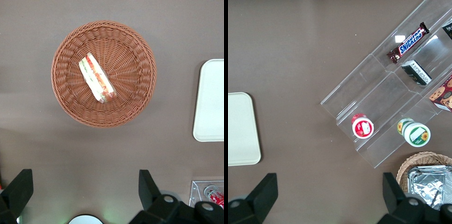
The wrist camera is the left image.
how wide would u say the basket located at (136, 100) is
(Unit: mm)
293 mm
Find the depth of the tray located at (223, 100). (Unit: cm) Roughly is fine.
57 cm
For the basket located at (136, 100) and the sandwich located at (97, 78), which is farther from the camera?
the basket
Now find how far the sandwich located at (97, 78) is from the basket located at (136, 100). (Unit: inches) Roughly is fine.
6 in
